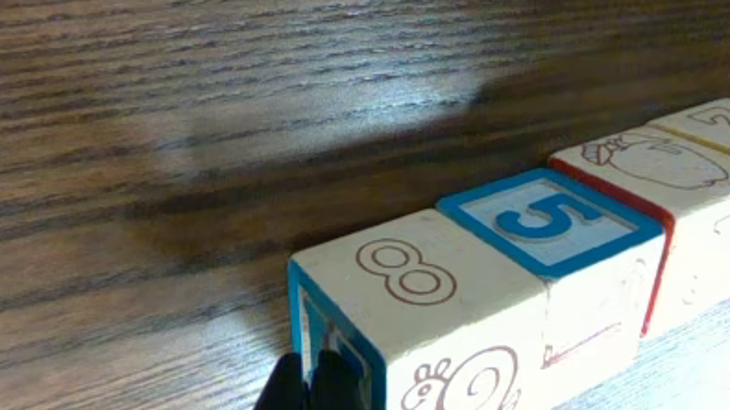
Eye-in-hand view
closer: point 193,215 or point 636,174	point 193,215
camera depth of point 486,222	111 mm
point 23,359 z distance from camera	87 mm
point 289,183 distance from lens	99 mm
depth to point 63,373	92 mm
distance camera to point 407,71	103 mm
Euclidean point 407,71–point 193,215	43 mm
